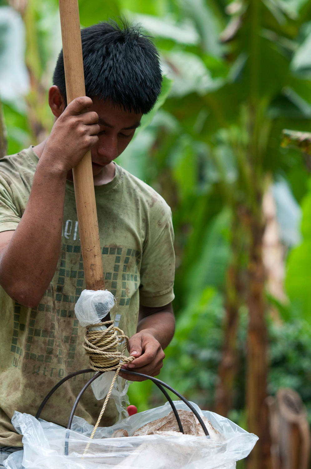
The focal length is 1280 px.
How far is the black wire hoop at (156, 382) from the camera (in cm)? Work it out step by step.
Endpoints: (35, 417), (184, 397)
Physical size ~ 26.4 cm
Apparent size = sqrt((184 - 35)**2 + (417 - 397)**2) = 150 px
Depth = focal length * physical size / apparent size = 1280 * 26.4 / 150 = 225.3 cm
